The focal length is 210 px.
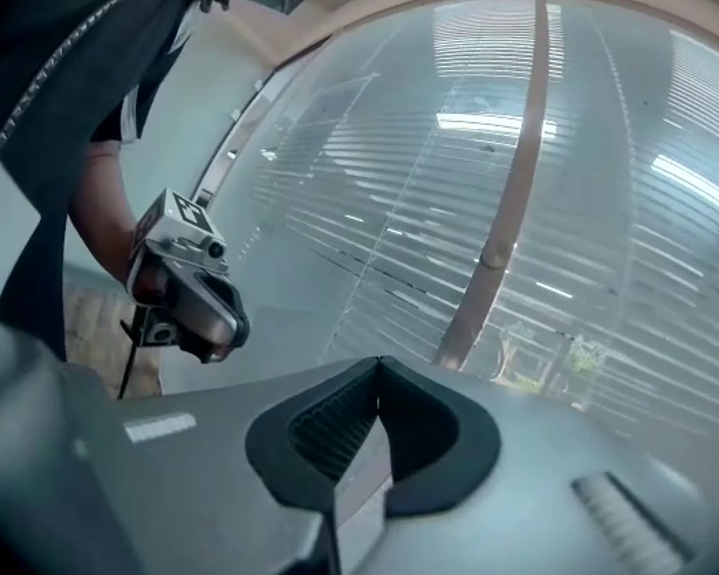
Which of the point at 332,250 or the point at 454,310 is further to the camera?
the point at 332,250

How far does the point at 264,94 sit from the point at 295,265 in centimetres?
214.9

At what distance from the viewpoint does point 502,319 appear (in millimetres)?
206

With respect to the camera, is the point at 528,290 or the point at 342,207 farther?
the point at 342,207

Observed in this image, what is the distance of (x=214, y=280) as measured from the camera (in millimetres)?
171

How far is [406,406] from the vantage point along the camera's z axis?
0.291 feet

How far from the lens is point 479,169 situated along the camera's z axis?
25.3cm

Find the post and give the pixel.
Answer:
(513, 188)

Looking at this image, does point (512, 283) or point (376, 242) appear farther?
point (376, 242)

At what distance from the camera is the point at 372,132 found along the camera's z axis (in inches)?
15.51

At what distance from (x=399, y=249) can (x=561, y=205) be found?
0.239m

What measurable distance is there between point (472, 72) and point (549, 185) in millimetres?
343

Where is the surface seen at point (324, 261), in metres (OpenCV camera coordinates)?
(-0.067, -0.049, 0.393)

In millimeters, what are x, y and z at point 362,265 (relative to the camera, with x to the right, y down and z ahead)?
(5, -36, 344)

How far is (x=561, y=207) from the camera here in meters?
0.175

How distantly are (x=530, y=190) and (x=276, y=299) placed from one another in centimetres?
50.0

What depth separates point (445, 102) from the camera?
297 mm

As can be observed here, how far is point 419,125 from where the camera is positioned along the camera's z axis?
1.072ft
